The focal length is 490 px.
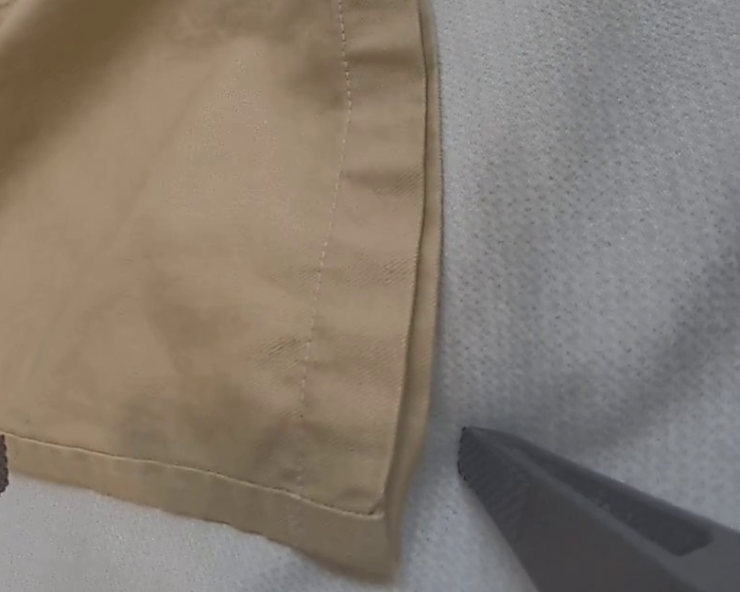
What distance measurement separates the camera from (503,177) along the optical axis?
0.095 meters

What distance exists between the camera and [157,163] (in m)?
0.139

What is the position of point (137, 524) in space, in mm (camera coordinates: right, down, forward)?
(-56, 62, 115)

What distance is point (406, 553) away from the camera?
0.090 meters

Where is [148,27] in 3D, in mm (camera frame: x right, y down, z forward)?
(-77, -96, 146)

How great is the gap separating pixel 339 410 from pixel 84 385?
8.6 cm

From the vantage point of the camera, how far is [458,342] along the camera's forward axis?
0.305ft

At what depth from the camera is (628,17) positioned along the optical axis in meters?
0.087

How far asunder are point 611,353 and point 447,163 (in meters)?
0.047

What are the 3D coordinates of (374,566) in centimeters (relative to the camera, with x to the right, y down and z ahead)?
(0.3, 5.1, 9.1)

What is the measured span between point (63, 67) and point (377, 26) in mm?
128

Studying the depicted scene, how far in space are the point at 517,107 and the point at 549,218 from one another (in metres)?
0.024

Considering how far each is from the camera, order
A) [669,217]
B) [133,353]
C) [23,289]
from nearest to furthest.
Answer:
[669,217], [133,353], [23,289]

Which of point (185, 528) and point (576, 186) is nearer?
point (576, 186)

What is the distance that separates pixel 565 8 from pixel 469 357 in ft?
0.243

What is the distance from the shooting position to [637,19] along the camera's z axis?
86 millimetres

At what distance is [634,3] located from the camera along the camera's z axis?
0.087 m

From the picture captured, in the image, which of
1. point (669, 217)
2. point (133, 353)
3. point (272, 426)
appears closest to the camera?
point (669, 217)

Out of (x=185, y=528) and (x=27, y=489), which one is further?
(x=27, y=489)

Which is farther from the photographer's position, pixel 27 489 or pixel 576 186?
pixel 27 489

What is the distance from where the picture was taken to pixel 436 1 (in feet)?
0.354

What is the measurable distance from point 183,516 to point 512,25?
0.135 meters

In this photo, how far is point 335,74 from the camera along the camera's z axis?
11.5 cm
